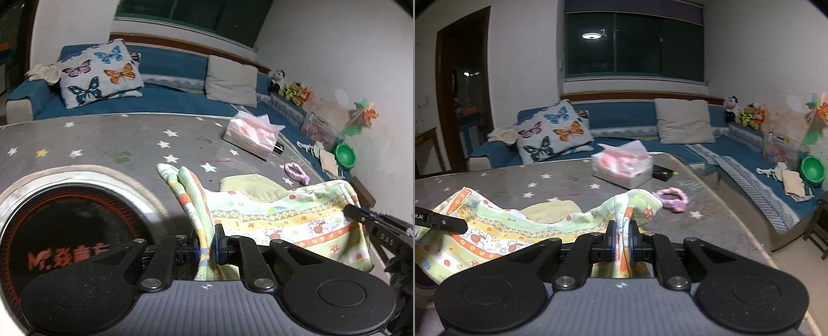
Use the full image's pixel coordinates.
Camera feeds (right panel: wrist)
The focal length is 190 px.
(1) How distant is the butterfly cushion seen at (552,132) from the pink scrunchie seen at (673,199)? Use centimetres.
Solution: 131 cm
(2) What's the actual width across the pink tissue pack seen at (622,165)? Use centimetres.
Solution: 10 cm
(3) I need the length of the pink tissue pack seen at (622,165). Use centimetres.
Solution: 15 cm
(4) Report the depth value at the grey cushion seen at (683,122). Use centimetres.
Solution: 173 cm
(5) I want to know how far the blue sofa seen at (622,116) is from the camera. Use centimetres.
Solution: 179 cm
